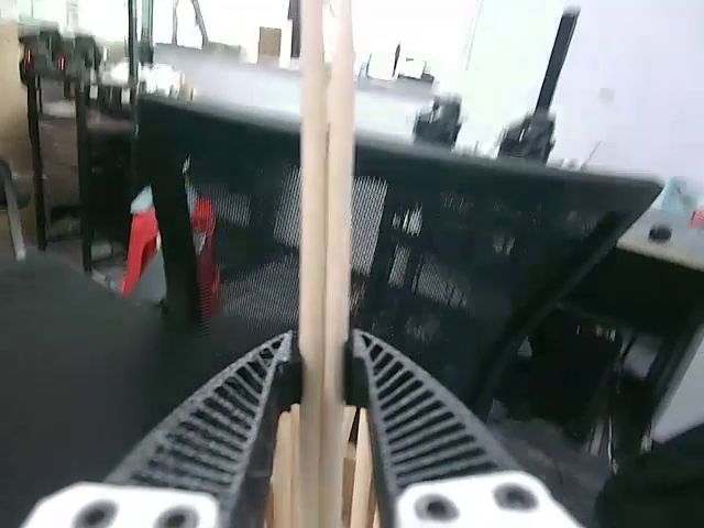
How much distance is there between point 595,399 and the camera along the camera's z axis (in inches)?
65.11

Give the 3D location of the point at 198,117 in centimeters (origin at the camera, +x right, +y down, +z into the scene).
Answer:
(-11.9, -11.4, 40.7)

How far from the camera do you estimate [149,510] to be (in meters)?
0.07

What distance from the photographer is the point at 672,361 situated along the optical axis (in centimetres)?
156.5

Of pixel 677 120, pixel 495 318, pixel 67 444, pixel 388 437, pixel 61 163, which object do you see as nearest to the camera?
pixel 388 437

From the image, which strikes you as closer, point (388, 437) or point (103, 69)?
point (388, 437)

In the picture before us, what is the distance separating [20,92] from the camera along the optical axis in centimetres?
193.3

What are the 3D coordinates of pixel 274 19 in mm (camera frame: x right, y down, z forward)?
(-330, -1114, 2340)

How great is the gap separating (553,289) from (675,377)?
1.36 metres

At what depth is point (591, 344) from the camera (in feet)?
5.24

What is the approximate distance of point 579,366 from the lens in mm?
1628

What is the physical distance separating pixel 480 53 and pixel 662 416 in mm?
1403

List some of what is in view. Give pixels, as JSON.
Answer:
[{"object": "chopsticks", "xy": [325, 165]}]

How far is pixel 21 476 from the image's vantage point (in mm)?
320

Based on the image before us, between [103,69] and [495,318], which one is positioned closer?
[495,318]

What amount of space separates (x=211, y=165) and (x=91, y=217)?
1.89 m

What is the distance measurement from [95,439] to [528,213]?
382mm

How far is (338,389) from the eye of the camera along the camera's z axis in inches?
5.02
